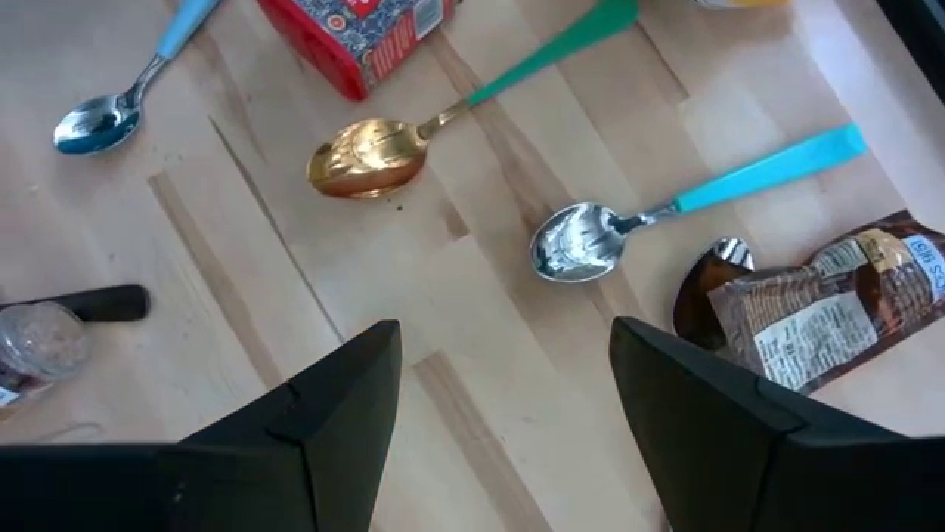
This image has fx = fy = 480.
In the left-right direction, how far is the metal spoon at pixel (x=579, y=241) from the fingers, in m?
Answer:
Roughly 0.044 m right.
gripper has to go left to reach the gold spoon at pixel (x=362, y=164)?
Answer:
yes
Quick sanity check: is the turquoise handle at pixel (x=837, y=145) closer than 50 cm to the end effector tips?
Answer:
yes
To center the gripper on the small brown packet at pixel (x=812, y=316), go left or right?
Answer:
Right, as far as I can tell.
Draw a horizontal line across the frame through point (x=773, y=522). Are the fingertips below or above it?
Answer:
The fingertips appear above point (x=773, y=522) in the frame.
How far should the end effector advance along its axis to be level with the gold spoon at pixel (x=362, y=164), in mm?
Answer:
134 mm along the approach axis.
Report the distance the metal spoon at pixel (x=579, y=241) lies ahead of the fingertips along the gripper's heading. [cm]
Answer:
Roughly 13.4 cm ahead of the tips.
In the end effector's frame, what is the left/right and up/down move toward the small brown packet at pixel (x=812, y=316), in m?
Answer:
It's 0.168 m right and 0.058 m down in the gripper's frame.
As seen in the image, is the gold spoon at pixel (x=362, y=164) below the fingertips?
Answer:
No.
